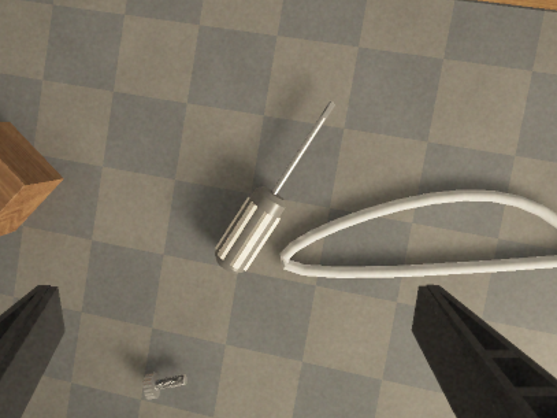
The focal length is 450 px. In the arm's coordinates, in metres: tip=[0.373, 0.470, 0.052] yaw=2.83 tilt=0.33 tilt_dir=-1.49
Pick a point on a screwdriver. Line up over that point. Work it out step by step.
Screwdriver: at (259, 215)
Going straight down, the gripper lands at: (265, 226)
Gap right in the image ≈ -0.003 m
Gap up in the image ≈ 0.006 m
Image right, in the arm's axes = (cos(yaw), sin(yaw)) = (cos(2.83), sin(2.83)) = (-0.952, 0.307)
Image up, in the arm's axes = (-sin(yaw), cos(yaw)) = (-0.307, -0.952)
Move = gap right × image right + gap up × image up = -0.003 × (-0.952, 0.307) + 0.006 × (-0.307, -0.952) = (0.001, -0.007) m
Target = tip + move = (0.373, 0.470) + (0.001, -0.007) = (0.374, 0.463) m
Distance to move = √(0.001² + (-0.007)²) = 0.007 m
Lined up to begin with (within 0.02 m)? 0.007 < 0.02, so yes
